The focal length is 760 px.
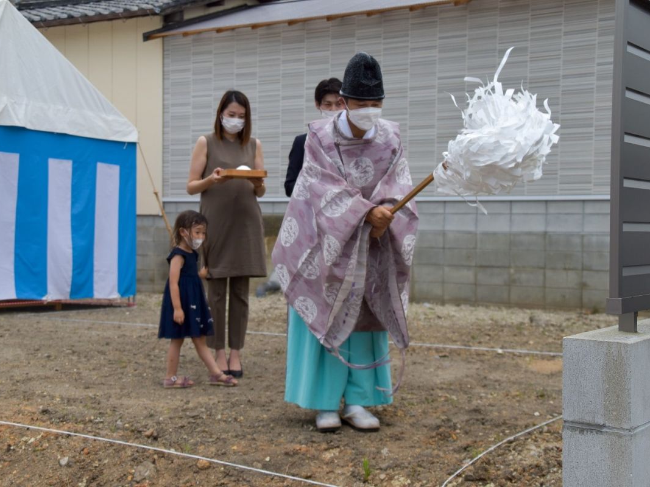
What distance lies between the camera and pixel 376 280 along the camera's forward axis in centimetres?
347

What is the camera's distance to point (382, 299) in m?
3.49

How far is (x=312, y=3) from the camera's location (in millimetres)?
9069

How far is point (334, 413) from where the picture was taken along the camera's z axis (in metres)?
3.48

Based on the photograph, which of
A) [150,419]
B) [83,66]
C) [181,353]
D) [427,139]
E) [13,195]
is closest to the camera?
[150,419]

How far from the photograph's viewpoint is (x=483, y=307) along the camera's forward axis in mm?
7908

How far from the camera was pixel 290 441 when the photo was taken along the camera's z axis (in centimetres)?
331

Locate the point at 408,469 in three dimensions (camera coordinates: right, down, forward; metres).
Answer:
(0.32, 0.88, 2.95)

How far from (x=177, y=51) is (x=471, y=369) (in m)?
6.06

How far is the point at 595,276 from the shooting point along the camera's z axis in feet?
24.4

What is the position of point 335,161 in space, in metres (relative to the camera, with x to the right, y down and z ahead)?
(0.05, -0.37, 3.38)

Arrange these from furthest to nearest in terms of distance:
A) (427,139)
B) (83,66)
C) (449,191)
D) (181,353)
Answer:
(83,66), (427,139), (181,353), (449,191)

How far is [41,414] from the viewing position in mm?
3481

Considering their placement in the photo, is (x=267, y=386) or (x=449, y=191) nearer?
(x=449, y=191)

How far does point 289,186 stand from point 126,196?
412cm

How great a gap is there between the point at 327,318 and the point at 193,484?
3.01 ft

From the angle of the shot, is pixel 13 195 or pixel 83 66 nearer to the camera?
pixel 13 195

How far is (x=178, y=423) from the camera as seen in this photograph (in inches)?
137

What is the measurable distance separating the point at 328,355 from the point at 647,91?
1780 mm

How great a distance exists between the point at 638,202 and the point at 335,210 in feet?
4.16

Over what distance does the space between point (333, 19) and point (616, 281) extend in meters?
6.70

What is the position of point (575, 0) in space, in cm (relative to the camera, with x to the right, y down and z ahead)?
(244, -236, 739)

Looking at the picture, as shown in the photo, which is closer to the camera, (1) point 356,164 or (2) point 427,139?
(1) point 356,164
